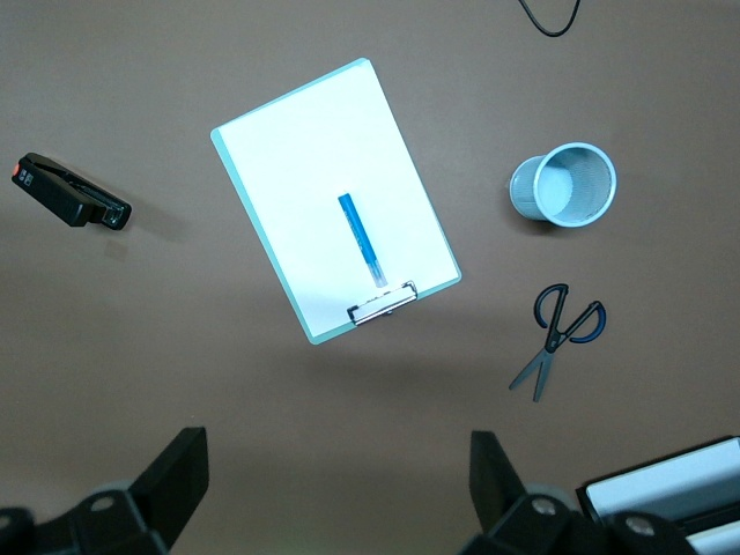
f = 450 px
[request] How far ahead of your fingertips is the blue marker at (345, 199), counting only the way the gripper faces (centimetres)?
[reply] ~42.1 centimetres
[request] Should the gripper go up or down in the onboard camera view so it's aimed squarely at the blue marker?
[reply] up
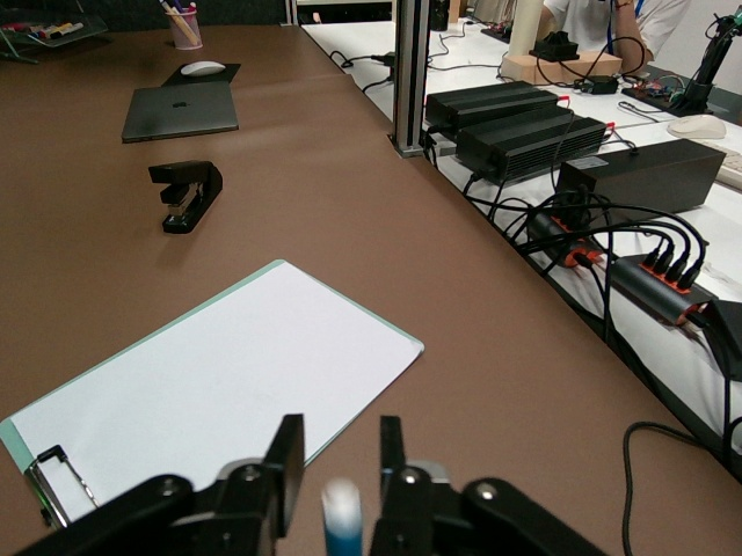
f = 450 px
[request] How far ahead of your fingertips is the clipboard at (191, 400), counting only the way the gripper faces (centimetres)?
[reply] ~22.1 centimetres
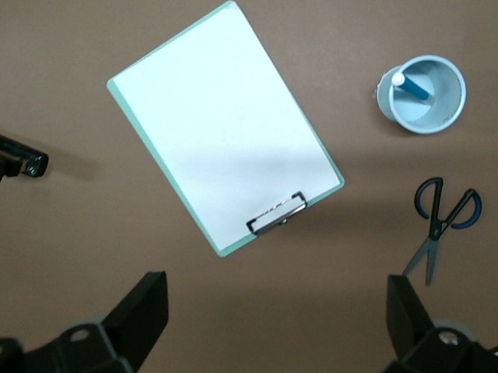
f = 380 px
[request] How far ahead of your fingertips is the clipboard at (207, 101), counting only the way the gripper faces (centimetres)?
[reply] ~38.7 centimetres
